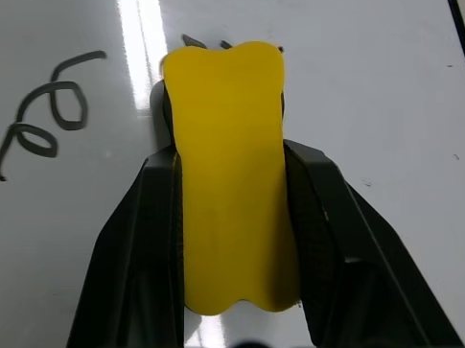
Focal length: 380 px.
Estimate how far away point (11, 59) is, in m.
0.104
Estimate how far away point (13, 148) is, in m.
0.101
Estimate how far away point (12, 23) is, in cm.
10.6
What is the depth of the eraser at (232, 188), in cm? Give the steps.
True size ≈ 6.0 cm
Endpoints: (221, 49), (241, 300)
Size in the image = √((241 - 221)² + (300 - 49)²) = 252 px
Depth = focal length · true size / size in the image = 380 · 6.0 / 252 = 9.0 cm
